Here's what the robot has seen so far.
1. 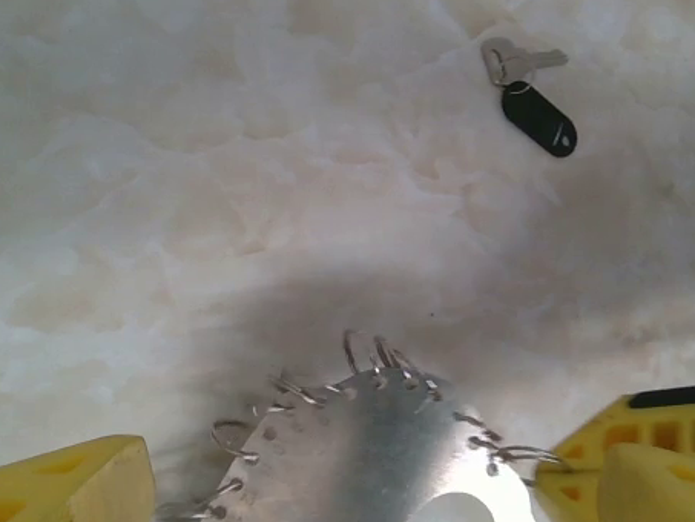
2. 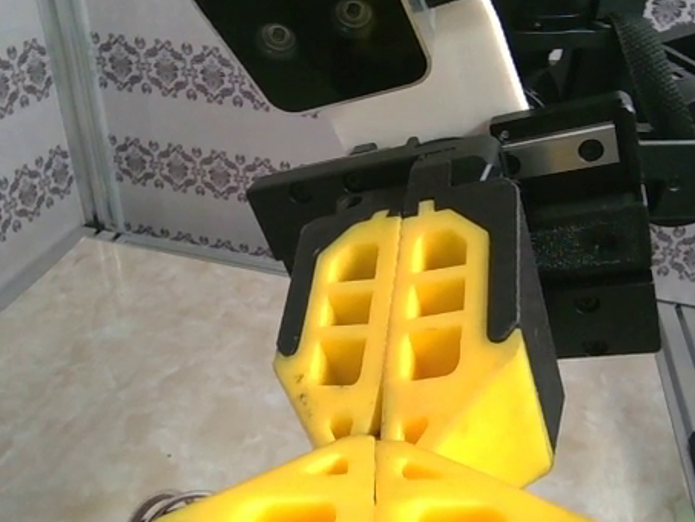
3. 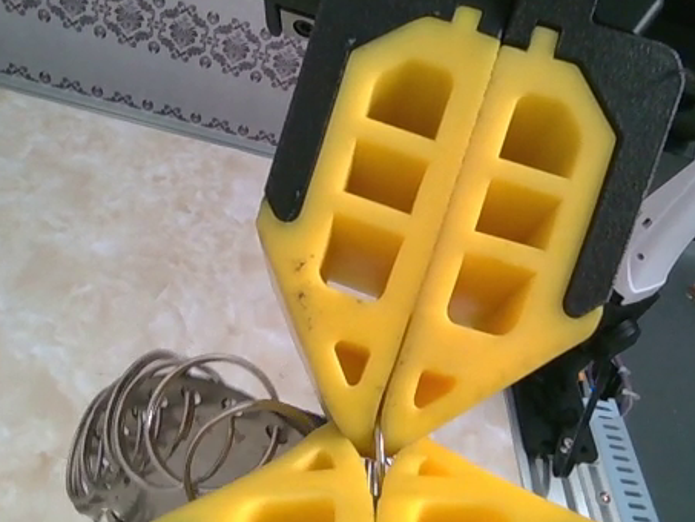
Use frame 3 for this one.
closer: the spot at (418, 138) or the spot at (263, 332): The spot at (418, 138).
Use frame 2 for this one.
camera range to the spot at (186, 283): 0.72 m.
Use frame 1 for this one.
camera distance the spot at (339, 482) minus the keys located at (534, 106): -0.10 m.
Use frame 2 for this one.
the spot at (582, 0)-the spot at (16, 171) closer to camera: The spot at (582, 0).
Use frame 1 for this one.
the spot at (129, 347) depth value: 0.21 m.
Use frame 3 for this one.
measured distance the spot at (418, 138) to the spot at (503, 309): 0.03 m.
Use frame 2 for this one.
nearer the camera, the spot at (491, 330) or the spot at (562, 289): The spot at (491, 330).
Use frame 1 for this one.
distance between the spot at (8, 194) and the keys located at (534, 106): 0.23 m.
